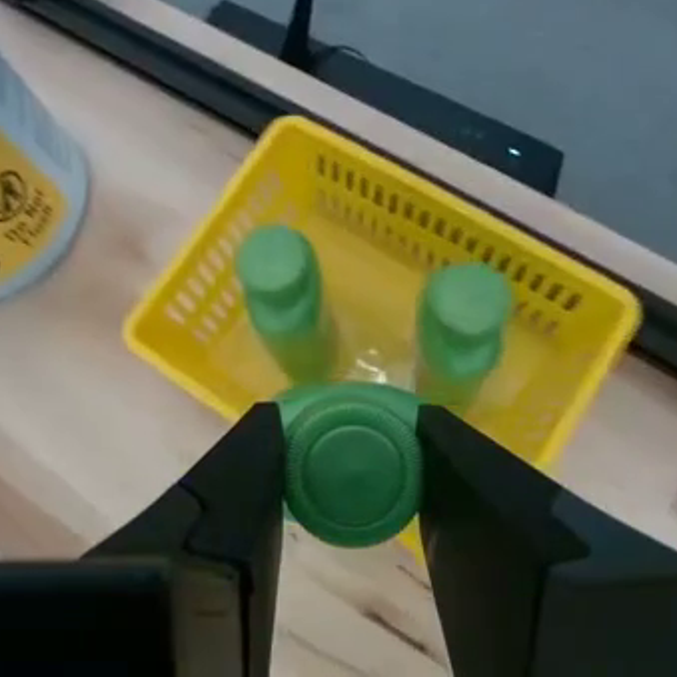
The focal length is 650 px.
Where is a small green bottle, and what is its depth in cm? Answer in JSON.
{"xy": [276, 264], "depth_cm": 19.5}
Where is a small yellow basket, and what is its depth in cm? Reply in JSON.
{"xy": [388, 226], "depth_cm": 27.5}
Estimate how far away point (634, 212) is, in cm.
113.5
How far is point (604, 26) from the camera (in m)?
1.238
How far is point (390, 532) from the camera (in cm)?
9.4
